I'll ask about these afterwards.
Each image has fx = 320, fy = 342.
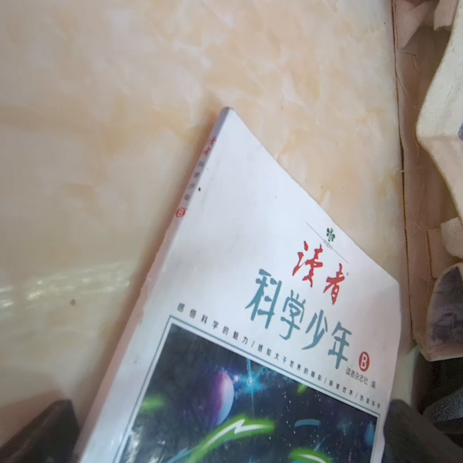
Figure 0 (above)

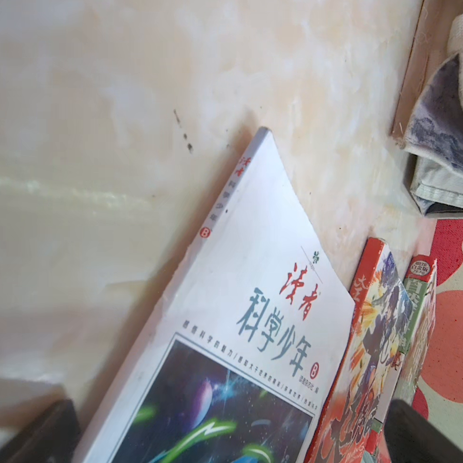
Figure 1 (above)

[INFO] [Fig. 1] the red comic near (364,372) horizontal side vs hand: Right
